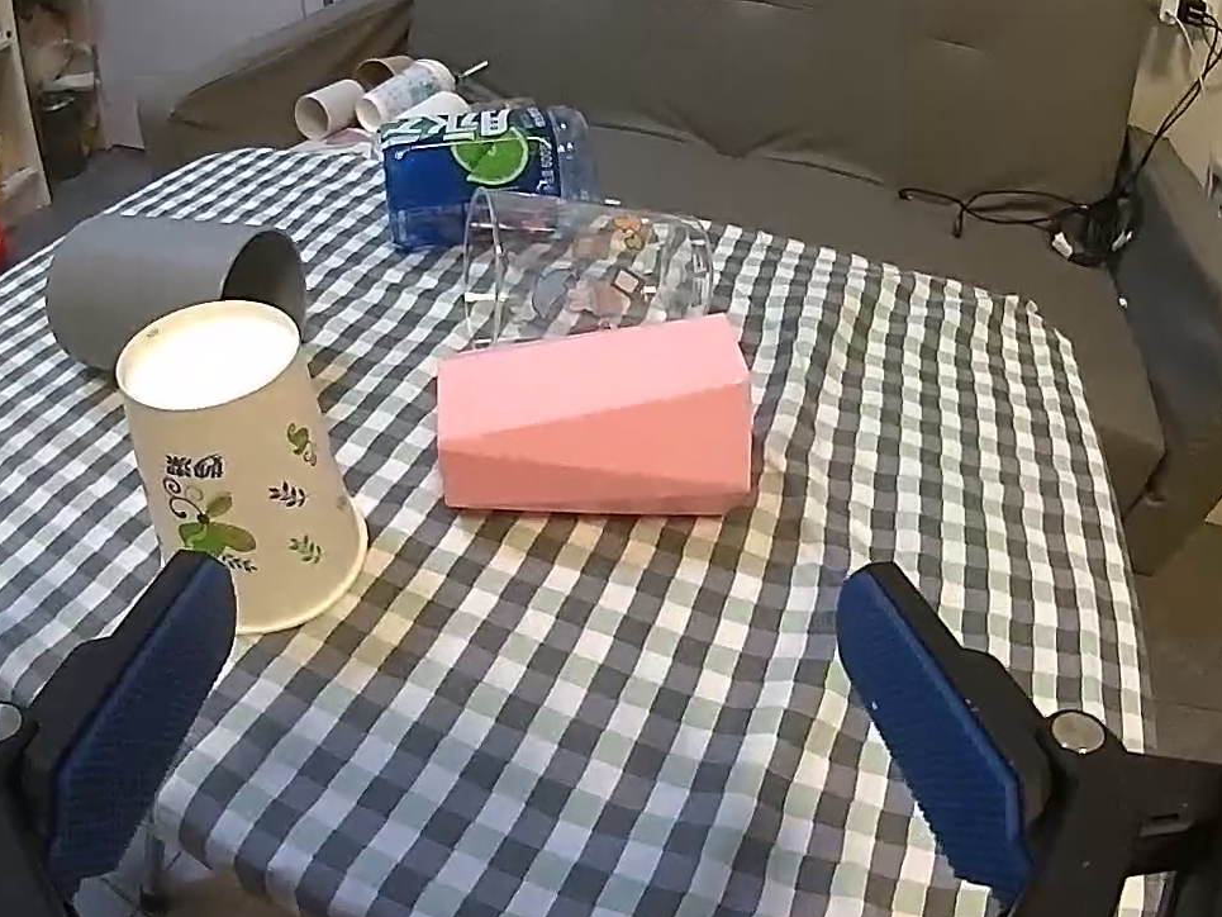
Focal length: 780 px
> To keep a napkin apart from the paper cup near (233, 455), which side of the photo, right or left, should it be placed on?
right
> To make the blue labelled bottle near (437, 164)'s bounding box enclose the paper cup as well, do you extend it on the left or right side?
left
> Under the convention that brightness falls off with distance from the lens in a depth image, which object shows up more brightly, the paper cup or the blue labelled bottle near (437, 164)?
the paper cup
